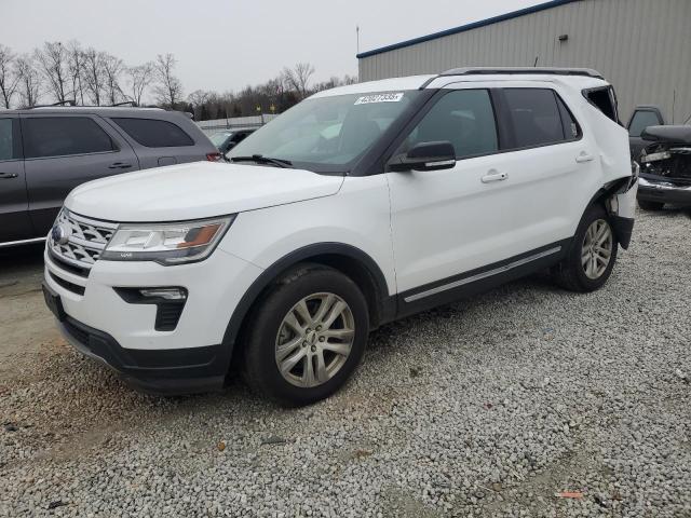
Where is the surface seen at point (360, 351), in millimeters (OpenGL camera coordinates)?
(85, -539, -3160)

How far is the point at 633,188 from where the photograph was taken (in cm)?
484

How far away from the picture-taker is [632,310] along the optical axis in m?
4.38

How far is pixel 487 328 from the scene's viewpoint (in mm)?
4074

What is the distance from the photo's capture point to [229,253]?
2.55m

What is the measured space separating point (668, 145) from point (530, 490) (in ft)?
24.8

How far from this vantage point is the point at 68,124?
5914 millimetres

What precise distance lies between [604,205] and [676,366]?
1.80 meters

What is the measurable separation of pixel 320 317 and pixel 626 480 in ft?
5.35

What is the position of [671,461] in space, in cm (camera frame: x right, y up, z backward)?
(151, -94, -251)

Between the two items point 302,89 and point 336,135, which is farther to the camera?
point 302,89

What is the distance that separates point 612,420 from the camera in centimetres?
285

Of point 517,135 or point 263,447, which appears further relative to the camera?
point 517,135

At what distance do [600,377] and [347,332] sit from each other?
63.0 inches

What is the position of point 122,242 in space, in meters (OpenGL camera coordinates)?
(-1.06, 0.08, -2.56)

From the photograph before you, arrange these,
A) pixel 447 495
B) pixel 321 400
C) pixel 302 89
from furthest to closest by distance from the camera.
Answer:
pixel 302 89 → pixel 321 400 → pixel 447 495

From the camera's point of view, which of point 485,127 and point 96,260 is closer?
point 96,260

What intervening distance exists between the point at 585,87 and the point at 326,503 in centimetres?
405

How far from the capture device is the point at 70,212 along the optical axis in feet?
9.77

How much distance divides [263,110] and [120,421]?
59.8m

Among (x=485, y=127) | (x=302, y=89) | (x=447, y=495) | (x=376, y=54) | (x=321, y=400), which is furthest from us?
(x=302, y=89)

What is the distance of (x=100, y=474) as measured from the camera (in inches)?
99.0

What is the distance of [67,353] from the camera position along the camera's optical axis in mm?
3754
